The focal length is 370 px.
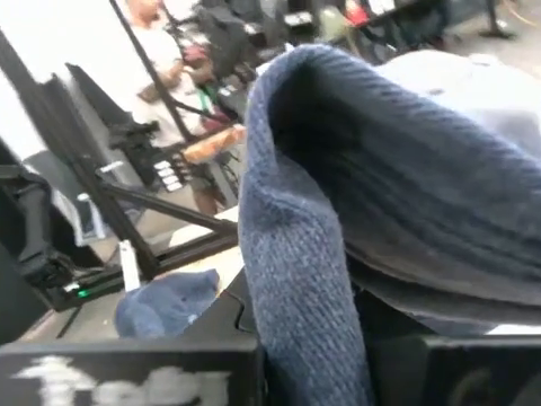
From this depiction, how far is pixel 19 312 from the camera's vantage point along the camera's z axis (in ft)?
9.43

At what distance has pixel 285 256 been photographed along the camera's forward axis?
64 millimetres

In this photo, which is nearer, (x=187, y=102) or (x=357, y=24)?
(x=187, y=102)

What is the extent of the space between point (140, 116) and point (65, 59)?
1996 millimetres

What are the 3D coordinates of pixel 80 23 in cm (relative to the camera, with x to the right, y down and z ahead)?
(-174.3, -165.0, 324.5)

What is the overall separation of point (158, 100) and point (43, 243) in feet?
4.29

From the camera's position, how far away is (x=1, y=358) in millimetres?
32

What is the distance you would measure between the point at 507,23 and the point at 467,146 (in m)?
5.43

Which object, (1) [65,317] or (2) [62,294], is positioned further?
(1) [65,317]

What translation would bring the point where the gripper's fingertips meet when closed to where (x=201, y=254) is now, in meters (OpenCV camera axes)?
(-0.156, 0.093, 0.681)

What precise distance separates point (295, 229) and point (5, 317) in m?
3.54

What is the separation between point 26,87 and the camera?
624mm

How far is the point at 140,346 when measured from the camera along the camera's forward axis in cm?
3.3

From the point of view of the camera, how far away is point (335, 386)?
5.8 cm

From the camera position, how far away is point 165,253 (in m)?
0.85

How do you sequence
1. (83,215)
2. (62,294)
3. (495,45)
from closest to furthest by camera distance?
(62,294), (83,215), (495,45)

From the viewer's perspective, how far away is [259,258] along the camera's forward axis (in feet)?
0.22

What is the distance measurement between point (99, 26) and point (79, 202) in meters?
1.77

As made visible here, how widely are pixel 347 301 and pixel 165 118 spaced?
2.14 meters

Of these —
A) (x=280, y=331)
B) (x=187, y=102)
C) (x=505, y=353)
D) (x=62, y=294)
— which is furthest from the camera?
(x=187, y=102)

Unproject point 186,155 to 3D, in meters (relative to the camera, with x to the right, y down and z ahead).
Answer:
(-0.423, -0.241, 1.821)

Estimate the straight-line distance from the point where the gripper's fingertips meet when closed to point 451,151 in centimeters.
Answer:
5.3

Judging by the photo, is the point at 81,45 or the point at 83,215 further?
the point at 81,45

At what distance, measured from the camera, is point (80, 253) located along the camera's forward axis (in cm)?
321.0

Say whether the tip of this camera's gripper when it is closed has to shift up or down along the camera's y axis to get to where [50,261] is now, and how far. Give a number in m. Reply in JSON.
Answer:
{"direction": "down", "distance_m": 0.114}

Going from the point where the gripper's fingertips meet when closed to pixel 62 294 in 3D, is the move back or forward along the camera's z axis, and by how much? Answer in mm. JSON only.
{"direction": "forward", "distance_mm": 744}

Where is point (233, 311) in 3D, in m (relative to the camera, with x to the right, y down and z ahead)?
(-0.007, 0.020, 0.067)
